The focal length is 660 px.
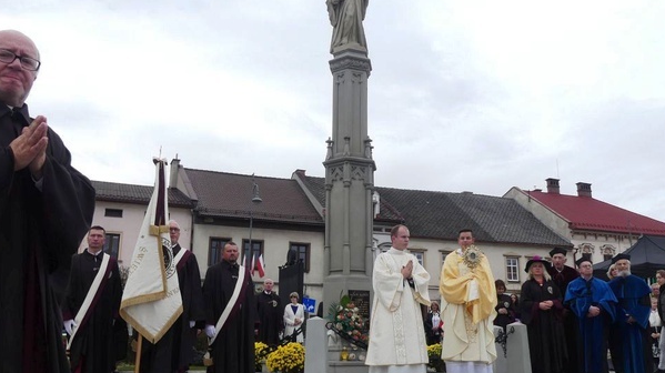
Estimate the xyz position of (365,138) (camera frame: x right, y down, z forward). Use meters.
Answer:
(0.66, -0.96, 13.15)

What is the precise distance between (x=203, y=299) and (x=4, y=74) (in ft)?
21.4

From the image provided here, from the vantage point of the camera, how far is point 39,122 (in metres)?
2.66

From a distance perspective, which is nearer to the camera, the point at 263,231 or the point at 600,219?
the point at 263,231

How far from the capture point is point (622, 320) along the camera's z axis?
10.8 m

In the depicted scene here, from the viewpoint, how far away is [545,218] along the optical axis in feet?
158

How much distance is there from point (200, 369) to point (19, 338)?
20.8 metres

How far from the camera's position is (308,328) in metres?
8.64

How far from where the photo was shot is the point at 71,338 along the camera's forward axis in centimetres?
811

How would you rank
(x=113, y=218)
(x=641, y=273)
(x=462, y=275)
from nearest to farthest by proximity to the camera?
(x=462, y=275), (x=641, y=273), (x=113, y=218)

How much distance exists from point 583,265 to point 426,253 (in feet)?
106

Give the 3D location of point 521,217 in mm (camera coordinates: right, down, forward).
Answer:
(14061, 2273, 49007)

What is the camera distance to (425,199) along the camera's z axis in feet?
159

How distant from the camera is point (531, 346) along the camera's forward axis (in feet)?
35.5

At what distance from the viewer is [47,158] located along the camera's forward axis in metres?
2.85

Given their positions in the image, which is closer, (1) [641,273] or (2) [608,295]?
(2) [608,295]

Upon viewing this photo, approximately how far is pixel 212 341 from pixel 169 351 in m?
0.77

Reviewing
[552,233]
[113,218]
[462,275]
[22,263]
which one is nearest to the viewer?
[22,263]

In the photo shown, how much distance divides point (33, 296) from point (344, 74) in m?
11.1

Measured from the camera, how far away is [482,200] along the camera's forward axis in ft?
166

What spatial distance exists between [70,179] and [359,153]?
10.3 metres

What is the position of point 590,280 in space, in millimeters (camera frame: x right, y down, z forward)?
(4304, 1567, 10969)

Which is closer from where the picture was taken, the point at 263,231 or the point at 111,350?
the point at 111,350
